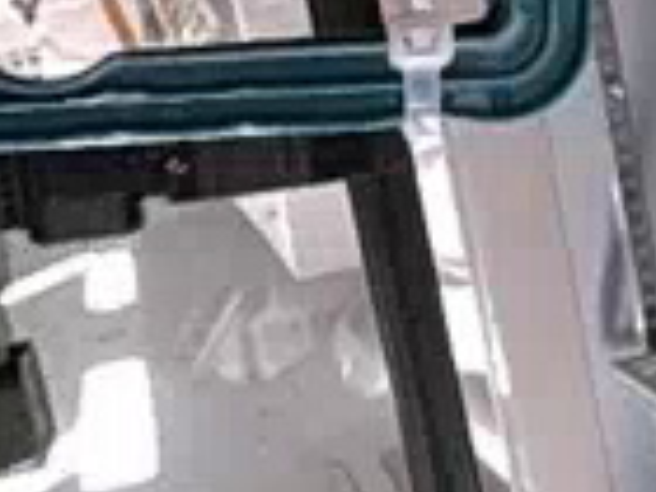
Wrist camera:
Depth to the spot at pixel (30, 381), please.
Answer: 42 centimetres
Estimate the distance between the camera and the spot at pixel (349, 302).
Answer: 71 centimetres
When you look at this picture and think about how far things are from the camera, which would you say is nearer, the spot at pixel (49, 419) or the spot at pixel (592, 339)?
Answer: the spot at pixel (49, 419)
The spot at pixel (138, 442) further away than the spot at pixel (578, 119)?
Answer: yes
